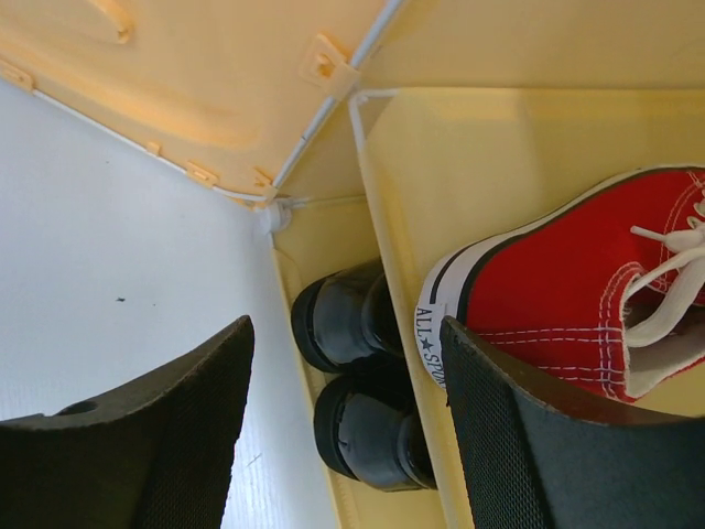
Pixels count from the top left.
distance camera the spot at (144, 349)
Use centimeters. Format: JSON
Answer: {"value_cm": 28.3}
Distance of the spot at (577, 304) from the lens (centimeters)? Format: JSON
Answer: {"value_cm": 14.0}
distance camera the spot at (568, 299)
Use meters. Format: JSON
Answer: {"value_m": 0.142}
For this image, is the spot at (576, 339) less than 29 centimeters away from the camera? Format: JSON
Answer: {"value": true}
